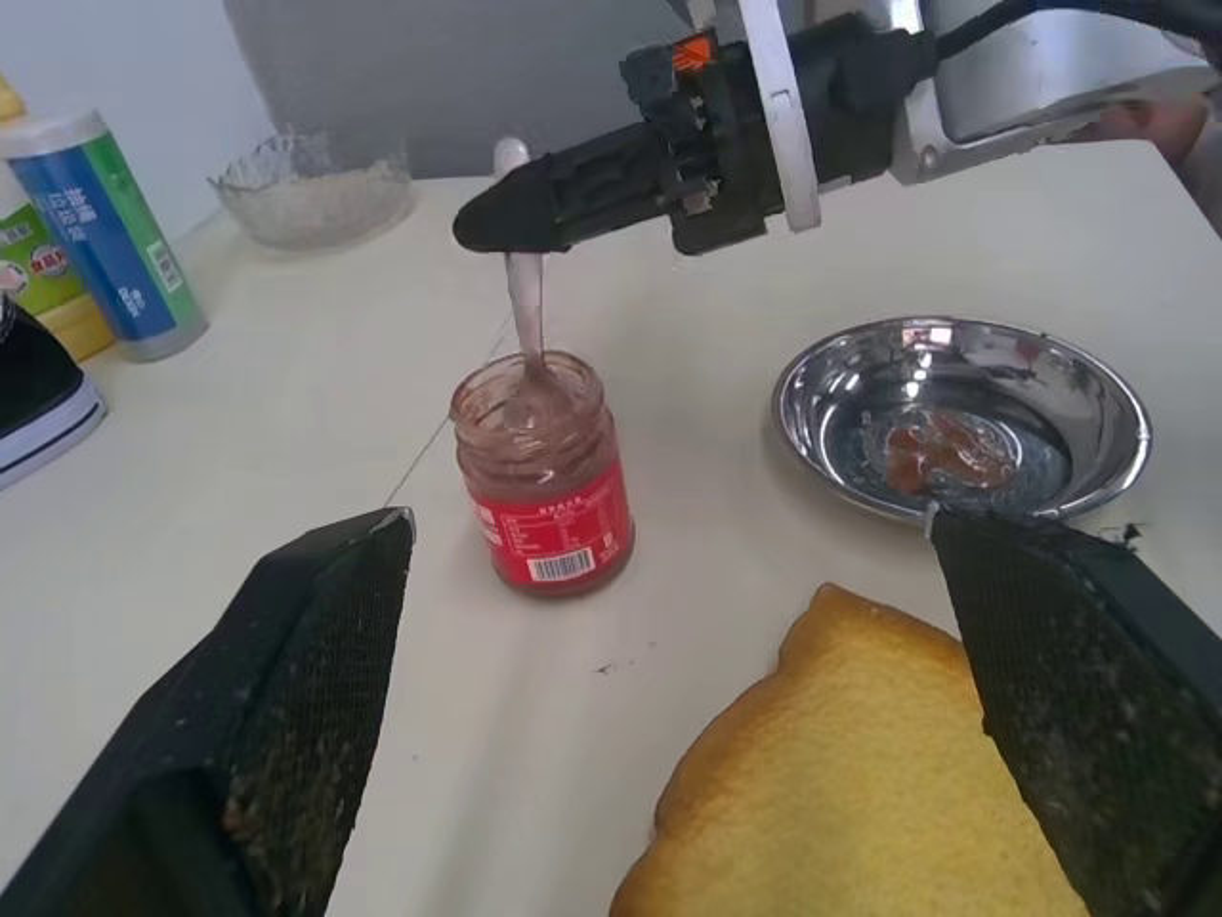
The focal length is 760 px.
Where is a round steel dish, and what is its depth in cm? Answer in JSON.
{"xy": [1070, 390], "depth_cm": 29.7}
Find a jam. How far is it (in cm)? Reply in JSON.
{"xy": [545, 472], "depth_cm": 23.6}
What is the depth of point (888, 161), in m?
0.21
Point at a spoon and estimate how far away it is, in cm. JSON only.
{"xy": [522, 306], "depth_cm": 25.4}
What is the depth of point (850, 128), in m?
0.20
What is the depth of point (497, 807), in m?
0.22
